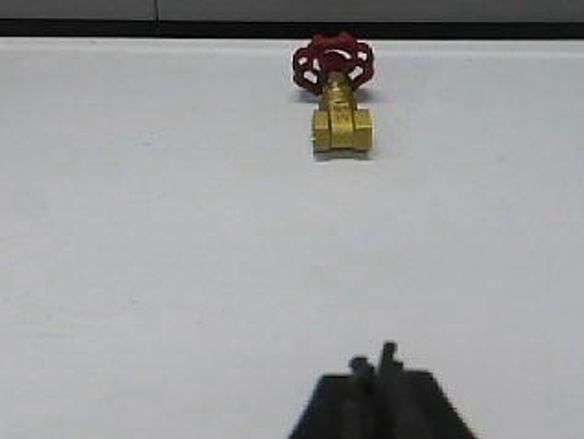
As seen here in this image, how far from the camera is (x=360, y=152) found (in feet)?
1.781

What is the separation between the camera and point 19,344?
432 mm

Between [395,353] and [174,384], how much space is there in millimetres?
104

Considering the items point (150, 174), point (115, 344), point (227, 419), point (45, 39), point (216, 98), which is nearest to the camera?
point (227, 419)

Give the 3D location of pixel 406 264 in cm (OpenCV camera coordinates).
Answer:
(6.0, 2.4, 47.4)

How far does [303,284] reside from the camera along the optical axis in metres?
0.463

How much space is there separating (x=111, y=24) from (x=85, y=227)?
19.3 centimetres

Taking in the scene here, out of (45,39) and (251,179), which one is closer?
(251,179)

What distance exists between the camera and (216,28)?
0.632m

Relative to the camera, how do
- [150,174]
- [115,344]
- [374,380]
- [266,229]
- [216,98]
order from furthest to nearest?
1. [216,98]
2. [150,174]
3. [266,229]
4. [115,344]
5. [374,380]

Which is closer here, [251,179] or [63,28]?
[251,179]

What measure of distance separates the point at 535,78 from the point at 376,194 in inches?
6.62

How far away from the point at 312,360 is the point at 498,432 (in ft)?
0.301

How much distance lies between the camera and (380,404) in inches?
4.66

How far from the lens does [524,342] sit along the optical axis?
43.5 centimetres

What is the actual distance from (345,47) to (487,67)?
0.119 metres

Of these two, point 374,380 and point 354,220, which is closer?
point 374,380

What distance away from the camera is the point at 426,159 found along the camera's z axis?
0.541 m

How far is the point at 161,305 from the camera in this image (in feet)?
1.479

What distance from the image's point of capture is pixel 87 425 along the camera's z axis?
39.8cm

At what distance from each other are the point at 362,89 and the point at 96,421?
11.38 inches

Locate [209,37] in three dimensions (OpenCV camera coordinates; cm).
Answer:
(-5.7, -12.6, 63.5)

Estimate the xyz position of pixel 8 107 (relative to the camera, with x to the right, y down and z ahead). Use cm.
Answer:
(-17.0, -6.7, 56.6)
